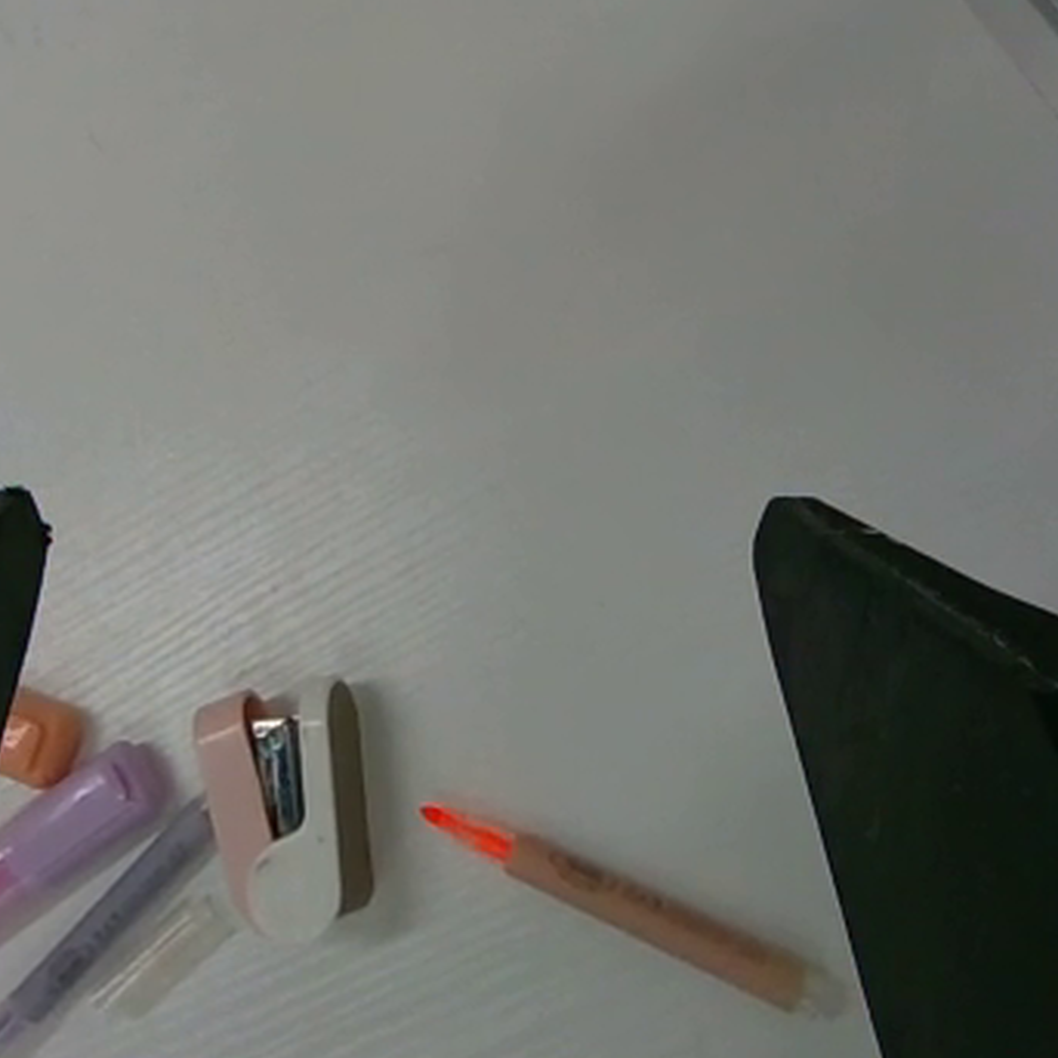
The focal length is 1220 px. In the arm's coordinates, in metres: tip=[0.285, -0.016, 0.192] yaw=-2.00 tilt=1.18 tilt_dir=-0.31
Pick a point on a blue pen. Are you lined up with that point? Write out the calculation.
Blue pen: at (13, 1034)
Spot straight below the gripper: (597, 638)
Gap right in the picture ≈ -0.165 m
Gap up in the picture ≈ -0.105 m
Picture right, in the arm's axes = (cos(yaw), sin(yaw)) = (cos(-2.00), sin(-2.00)) = (-0.416, -0.909)
Picture up, in the arm's axes = (-sin(yaw), cos(yaw)) = (0.909, -0.416)
Move = gap right * picture right + gap up * picture up = -0.165 * (-0.416, -0.909) + (-0.105) * (0.909, -0.416) = (-0.027, 0.194) m
Goal = tip + move = (0.285, -0.016) + (-0.027, 0.194) = (0.258, 0.178) m
Length of the move = sqrt((-0.027)^2 + 0.194^2) = 0.196 m
Lined up (within 0.02 m)? 0.196 >= 0.02, so no
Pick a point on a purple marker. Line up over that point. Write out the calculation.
Purple marker: at (63, 837)
Spot straight below the gripper: (597, 638)
Gap right in the picture ≈ -0.149 m
Gap up in the picture ≈ -0.053 m
Picture right, in the arm's axes = (cos(yaw), sin(yaw)) = (cos(-2.00), sin(-2.00)) = (-0.416, -0.909)
Picture up, in the arm's axes = (-sin(yaw), cos(yaw)) = (0.909, -0.416)
Move = gap right * picture right + gap up * picture up = -0.149 * (-0.416, -0.909) + (-0.053) * (0.909, -0.416) = (0.014, 0.157) m
Goal = tip + move = (0.285, -0.016) + (0.014, 0.157) = (0.299, 0.141) m
Length of the move = sqrt(0.014^2 + 0.157^2) = 0.158 m
Lined up before moving (within 0.02 m)? 0.158 >= 0.02, so no
